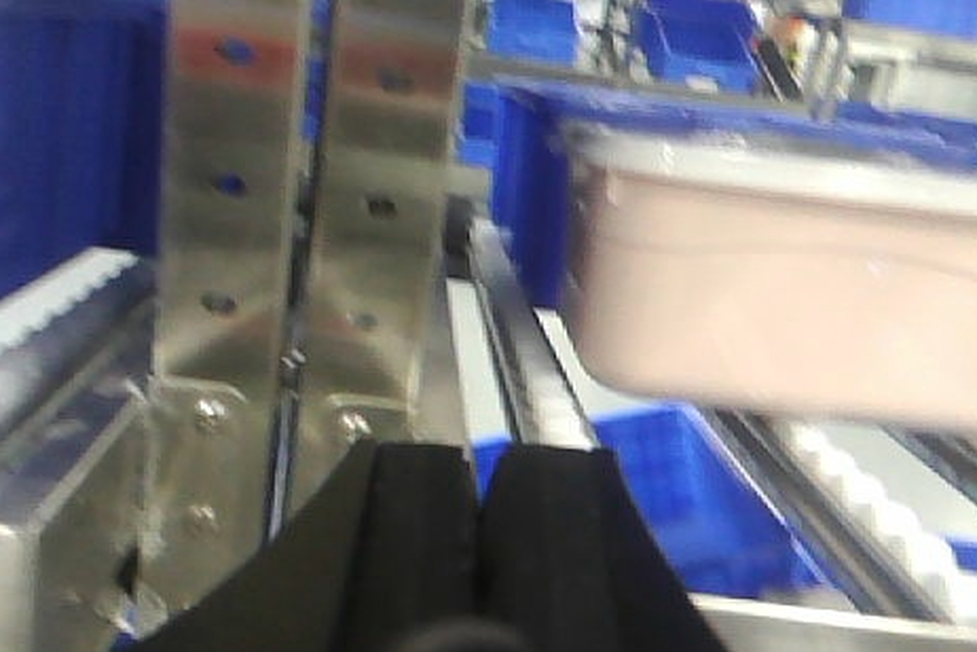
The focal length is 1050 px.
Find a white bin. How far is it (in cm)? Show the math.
Pixel: (770, 276)
Endpoints: (816, 413), (848, 157)
Size in pixels = √((848 − 816)² + (413 − 157)²) = 258 px
Physical size ≈ 15.3 cm
Distance = focal length × physical size / size in pixels = 1050 × 15.3 / 258 = 62.3 cm
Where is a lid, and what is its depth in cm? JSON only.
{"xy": [762, 164], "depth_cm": 55.6}
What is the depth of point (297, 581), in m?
0.086
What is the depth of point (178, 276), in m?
0.396
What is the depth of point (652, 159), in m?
0.557
